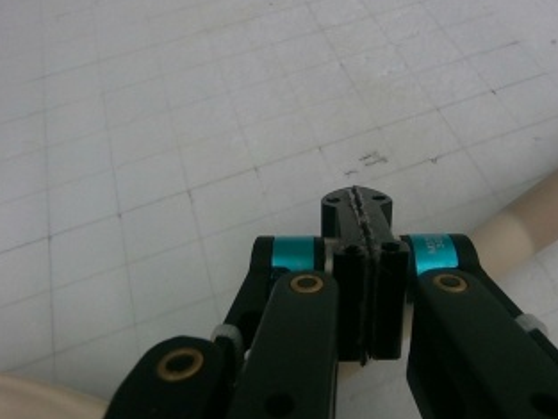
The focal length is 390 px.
quick q: the point at (428, 330) farther from cam than the point at (40, 277)? (Y/N)

N.

Can you tell how far the point at (70, 180) is from the camera?

14.6 centimetres.

How far is it from the point at (428, 330) over to the point at (414, 214)?

6.5 centimetres.

What's the as-the-crow-flies distance from the point at (40, 277) to the point at (175, 150)?

6.0 centimetres.

How far is the point at (270, 221) from where the picture was taken?

12.6 centimetres.

Q: distance between the point at (245, 45) and the point at (70, 180)?

8.8 centimetres.

